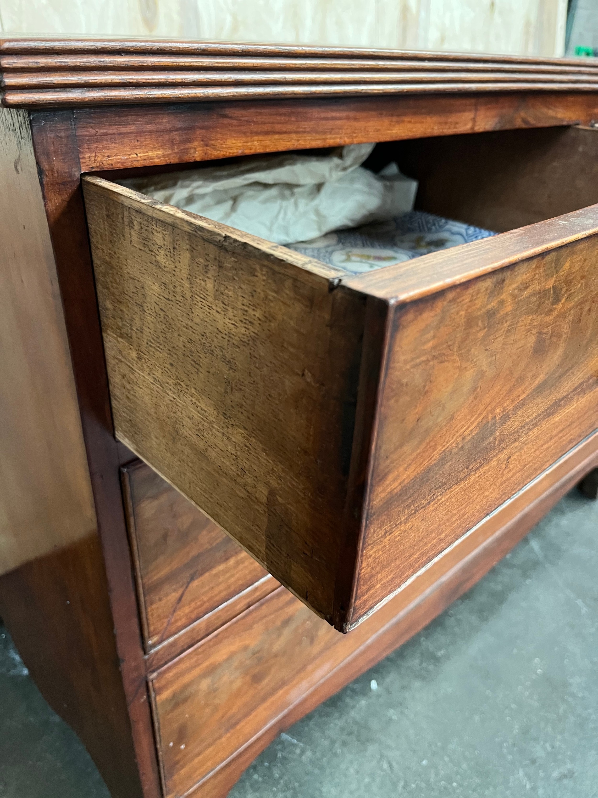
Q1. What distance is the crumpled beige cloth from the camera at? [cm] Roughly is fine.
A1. roughly 92 cm

